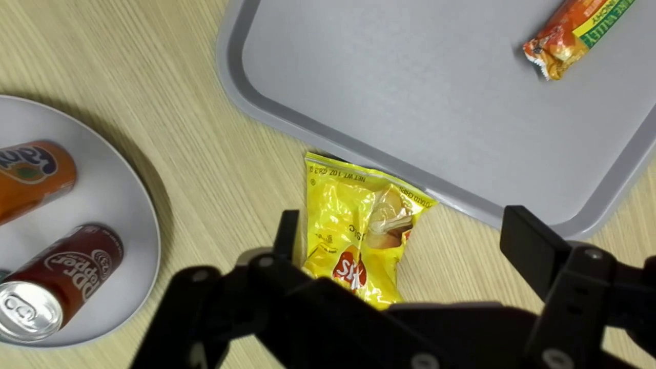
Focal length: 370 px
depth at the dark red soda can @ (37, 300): 0.28 metres
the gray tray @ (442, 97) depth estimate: 0.35 metres
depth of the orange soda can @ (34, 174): 0.30 metres
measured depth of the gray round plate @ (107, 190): 0.36 metres
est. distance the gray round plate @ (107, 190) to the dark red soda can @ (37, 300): 0.11 metres
